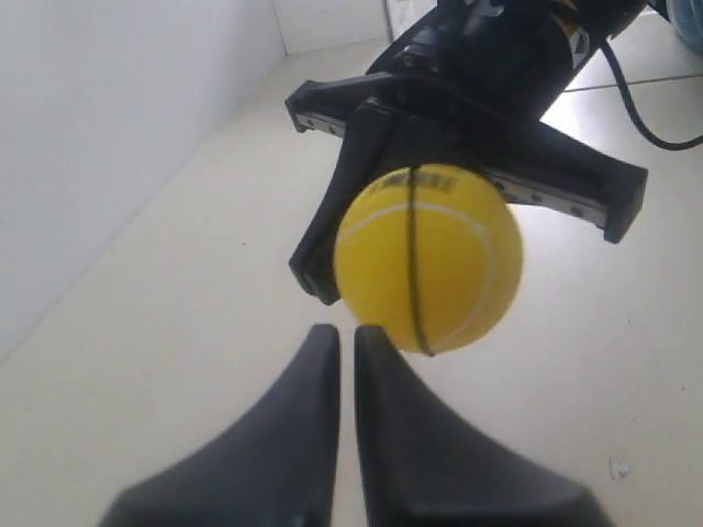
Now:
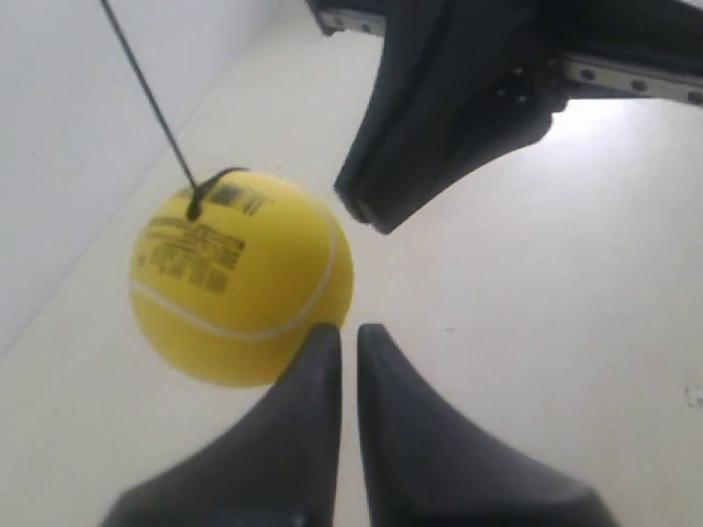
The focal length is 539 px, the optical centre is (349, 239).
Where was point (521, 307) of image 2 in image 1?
[468, 382]
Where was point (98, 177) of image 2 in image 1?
[61, 246]
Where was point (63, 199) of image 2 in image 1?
[24, 267]
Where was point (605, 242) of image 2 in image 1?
[543, 322]
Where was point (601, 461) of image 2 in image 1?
out of view
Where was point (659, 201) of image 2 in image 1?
[589, 286]
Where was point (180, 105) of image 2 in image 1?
[148, 180]
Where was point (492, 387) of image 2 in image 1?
hidden
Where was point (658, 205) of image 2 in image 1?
[588, 290]
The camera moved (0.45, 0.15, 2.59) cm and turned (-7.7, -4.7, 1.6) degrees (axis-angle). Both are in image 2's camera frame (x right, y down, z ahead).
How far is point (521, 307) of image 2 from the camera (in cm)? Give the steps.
Match in image 1: (468, 382)
Lens distortion: small
Without the rotation = (468, 382) rotated by (7.7, 4.7, -1.6) degrees = (515, 305)
Parallax in x = 515 - 521 = -6 px, too small to triangulate
Depth ≈ 32.1 cm
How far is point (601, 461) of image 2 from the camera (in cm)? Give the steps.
Match in image 1: out of view, so can't triangulate
Depth ≈ 24.8 cm
